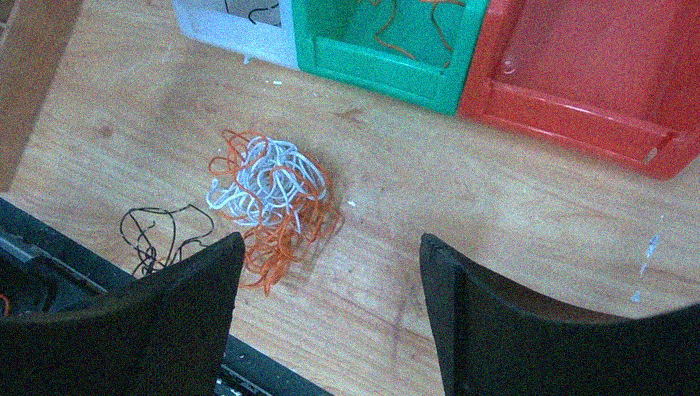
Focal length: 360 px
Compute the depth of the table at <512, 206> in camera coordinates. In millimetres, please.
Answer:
239 mm
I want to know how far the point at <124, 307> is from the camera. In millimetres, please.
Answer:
72 mm
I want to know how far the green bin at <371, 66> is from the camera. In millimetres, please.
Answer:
235 mm
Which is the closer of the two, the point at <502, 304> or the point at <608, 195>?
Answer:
the point at <502, 304>
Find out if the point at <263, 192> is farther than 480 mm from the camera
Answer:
nope
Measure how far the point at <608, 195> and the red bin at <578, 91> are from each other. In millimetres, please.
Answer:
71 mm
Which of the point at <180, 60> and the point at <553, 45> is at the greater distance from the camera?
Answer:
the point at <180, 60>
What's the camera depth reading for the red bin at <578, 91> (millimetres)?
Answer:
232 mm
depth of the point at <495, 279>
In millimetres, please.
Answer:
97 mm
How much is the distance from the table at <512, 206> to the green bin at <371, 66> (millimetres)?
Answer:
133 mm
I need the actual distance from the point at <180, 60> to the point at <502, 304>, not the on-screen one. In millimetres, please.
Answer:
365 mm
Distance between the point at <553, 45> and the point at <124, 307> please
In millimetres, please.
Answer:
280 mm
